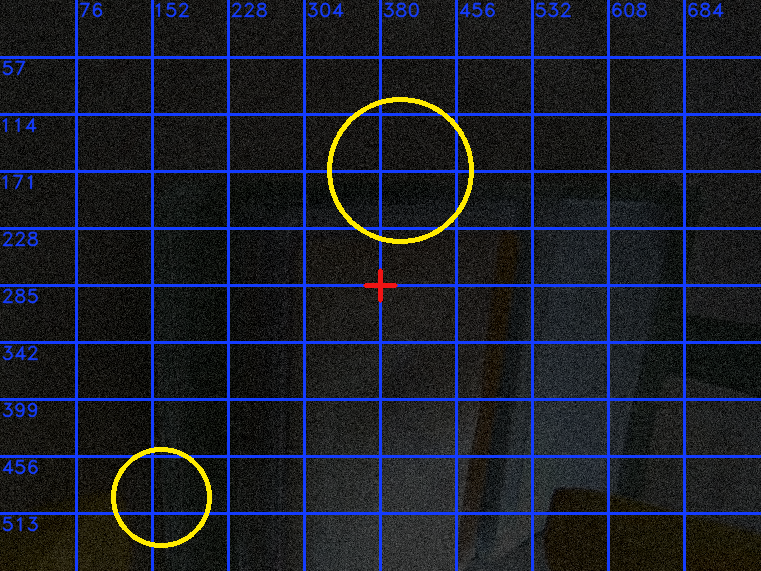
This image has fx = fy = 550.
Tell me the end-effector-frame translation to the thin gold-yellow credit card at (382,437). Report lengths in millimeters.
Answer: right 10 mm, then up 0 mm, then forward 22 mm
